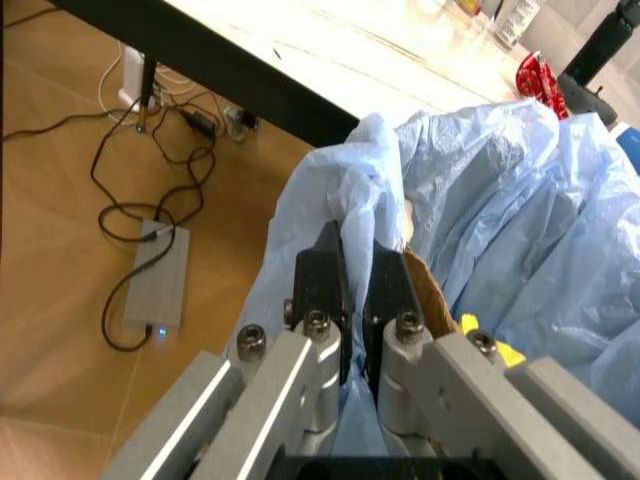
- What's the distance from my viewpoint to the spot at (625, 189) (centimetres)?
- 19.7 cm
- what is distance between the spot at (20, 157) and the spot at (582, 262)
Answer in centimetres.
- 126.6 cm
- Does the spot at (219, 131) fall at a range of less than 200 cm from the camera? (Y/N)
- Y
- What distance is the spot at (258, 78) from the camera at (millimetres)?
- 251 mm
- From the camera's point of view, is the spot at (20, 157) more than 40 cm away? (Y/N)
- Y
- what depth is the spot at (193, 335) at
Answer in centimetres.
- 91.2 cm
